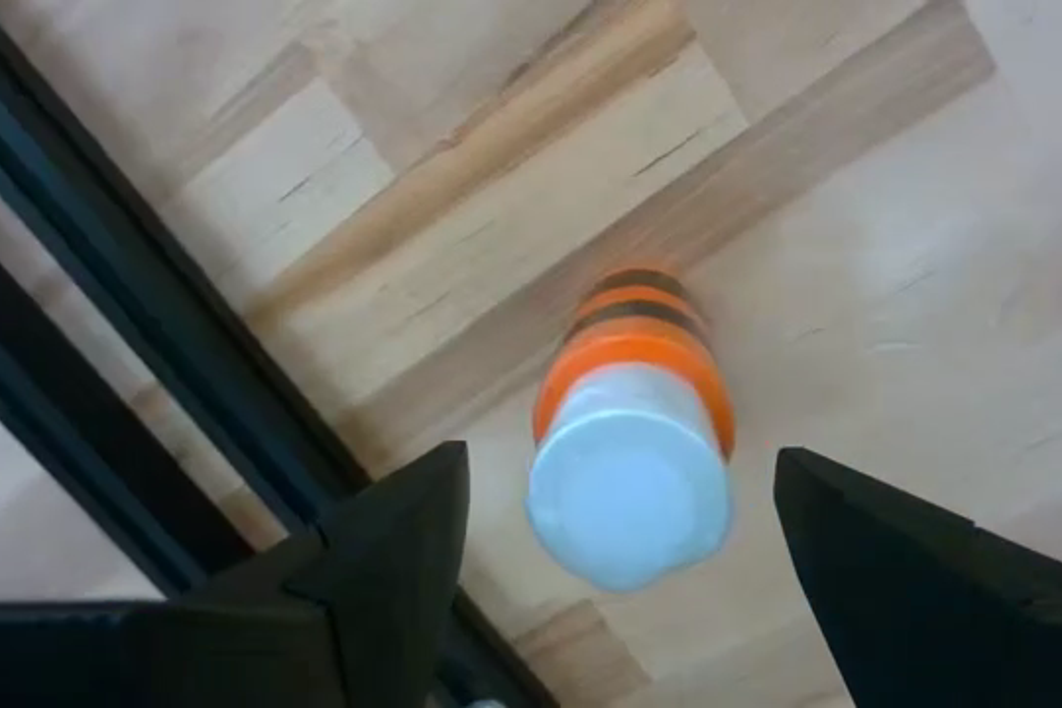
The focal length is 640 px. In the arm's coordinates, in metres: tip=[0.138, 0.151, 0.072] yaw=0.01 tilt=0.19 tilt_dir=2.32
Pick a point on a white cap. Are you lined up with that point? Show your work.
White cap: at (628, 504)
Going straight down, the gripper lands at: (624, 471)
Error right in the image ≈ 0.002 m
Error up in the image ≈ 0.006 m, ignoring height (the point only appears below the landing spot because of the viewpoint)
Image right, in the arm's axes = (cos(yaw), sin(yaw)) = (cos(0.01), sin(0.01)) = (1.000, 0.010)
Image up, in the arm's axes = (-sin(yaw), cos(yaw)) = (-0.010, 1.000)
Move = error right · image right + error up · image up = 0.002 · (1.000, 0.010) + 0.006 · (-0.010, 1.000) = (0.002, 0.006) m
Goal = tip + move = (0.138, 0.151) + (0.002, 0.006) = (0.140, 0.157) m
Length of the move = √(0.002² + 0.006²) = 0.006 m
Lined up (within 0.02 m)? 0.006 < 0.02, so yes
